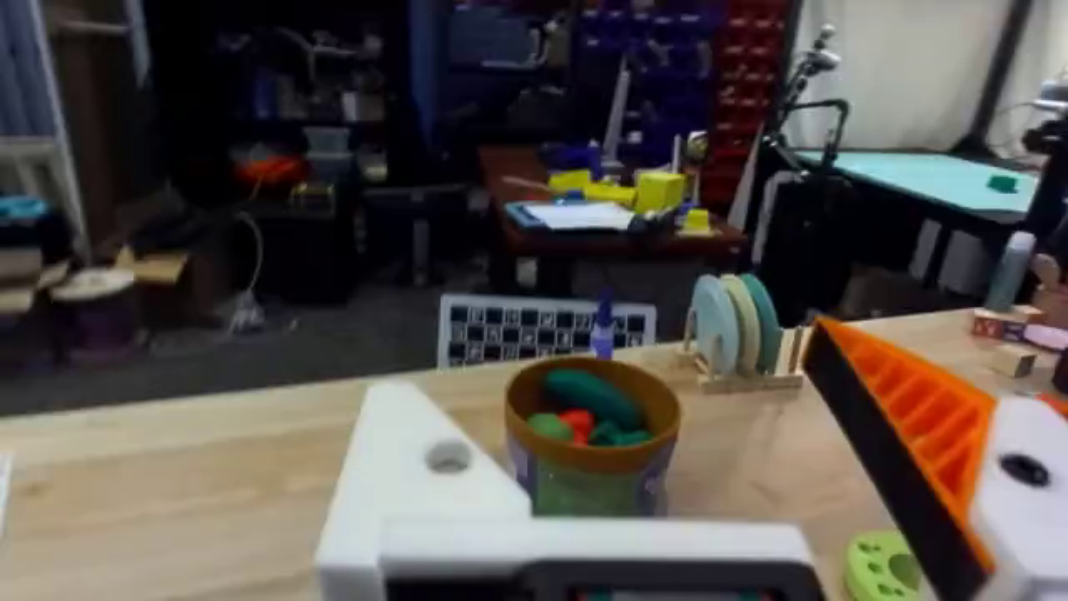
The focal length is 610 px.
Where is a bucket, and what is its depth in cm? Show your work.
Pixel: (584, 481)
Edges: (508, 436), (676, 436)
Size in the image = 676 - 508 = 168 px
Physical size ≈ 12.4 cm
Distance from the camera = focal length * physical size / size in the image = 610 * 12.4 / 168 = 45.0 cm
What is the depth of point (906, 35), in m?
2.471
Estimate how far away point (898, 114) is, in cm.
258.8
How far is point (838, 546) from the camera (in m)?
0.474
